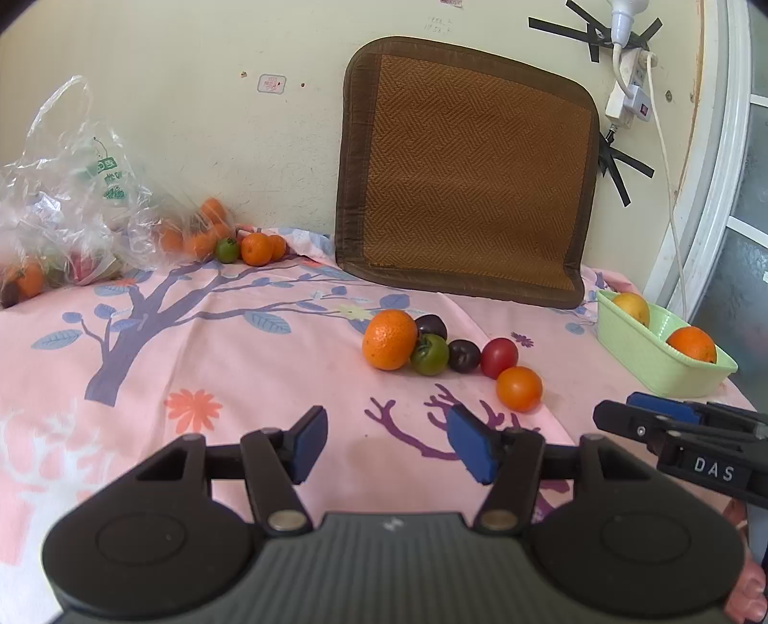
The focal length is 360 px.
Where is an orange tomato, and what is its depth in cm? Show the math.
Location: (518, 386)
Opposite edges: (517, 411), (521, 366)
Size in pixels = sqrt((521 - 517)^2 + (411 - 366)^2) = 45 px
Physical size: about 3.0 cm
Distance from the camera = focal length * physical size / size in pixels = 360 * 3.0 / 45 = 24.0 cm
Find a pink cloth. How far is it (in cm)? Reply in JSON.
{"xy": [113, 369], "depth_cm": 17.4}
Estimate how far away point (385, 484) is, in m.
0.161
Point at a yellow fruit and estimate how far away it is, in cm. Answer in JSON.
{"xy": [633, 304], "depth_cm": 34.4}
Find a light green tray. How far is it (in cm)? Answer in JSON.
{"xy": [665, 371], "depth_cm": 27.3}
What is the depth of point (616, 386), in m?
0.290
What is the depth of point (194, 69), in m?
0.308
